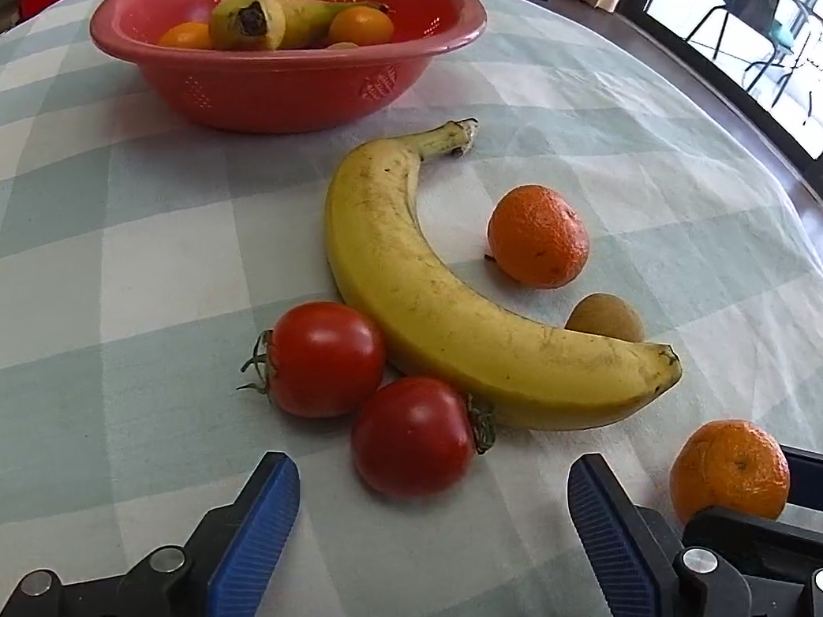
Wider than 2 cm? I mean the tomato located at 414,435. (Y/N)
Y.
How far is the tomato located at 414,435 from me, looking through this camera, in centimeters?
11.5 cm.
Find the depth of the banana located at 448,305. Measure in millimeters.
134 mm.
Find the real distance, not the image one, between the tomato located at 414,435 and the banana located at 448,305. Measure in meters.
0.038 m.
